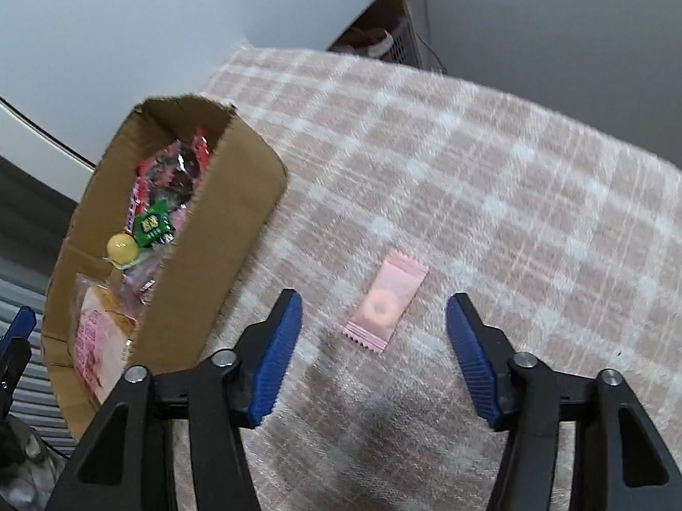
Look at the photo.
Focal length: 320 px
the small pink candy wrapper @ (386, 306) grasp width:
2.1 cm.
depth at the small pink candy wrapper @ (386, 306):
14.7 cm.
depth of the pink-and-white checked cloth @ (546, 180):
14.9 cm.
